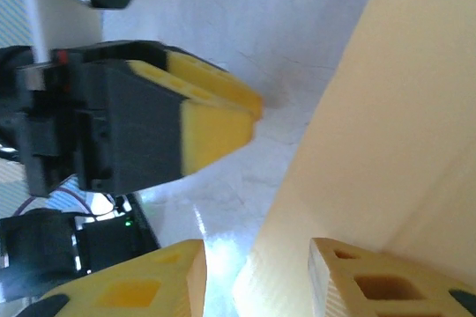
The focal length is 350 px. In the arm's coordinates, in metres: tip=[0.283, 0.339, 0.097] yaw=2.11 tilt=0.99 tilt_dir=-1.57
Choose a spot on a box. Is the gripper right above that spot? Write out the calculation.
Box: pixel (430, 91)
Going straight down, the gripper lands at: (418, 207)
Error right in the picture ~ 0.006 m
Error up in the picture ~ 0.048 m
Picture right, in the arm's axes = (cos(yaw), sin(yaw)) = (cos(2.11), sin(2.11)) = (-0.513, 0.858)
Picture up, in the arm's axes = (-sin(yaw), cos(yaw)) = (-0.858, -0.513)
Move = error right * picture right + error up * picture up = 0.006 * (-0.513, 0.858) + 0.048 * (-0.858, -0.513) = (-0.044, -0.019) m
Goal = tip + move = (0.283, 0.339) + (-0.044, -0.019) = (0.239, 0.320) m
Length of the move = sqrt((-0.044)**2 + (-0.019)**2) = 0.048 m
Lined up (within 0.02 m)? 0.048 >= 0.02, so no
